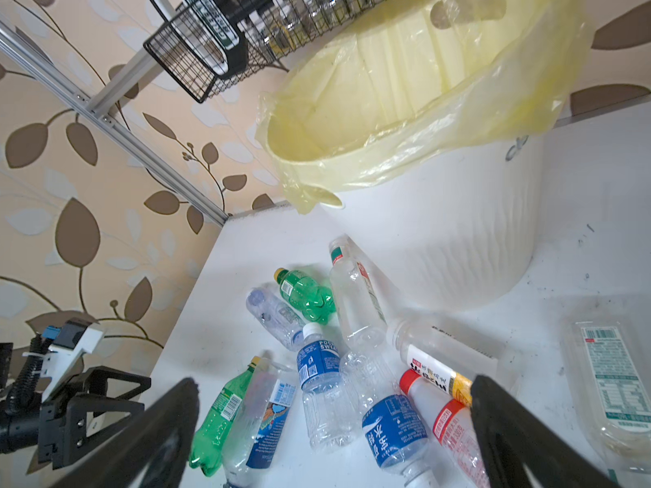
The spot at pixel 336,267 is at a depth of 0.465m.
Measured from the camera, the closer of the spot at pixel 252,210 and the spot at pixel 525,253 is the spot at pixel 525,253.
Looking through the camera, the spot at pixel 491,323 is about 0.349m away.
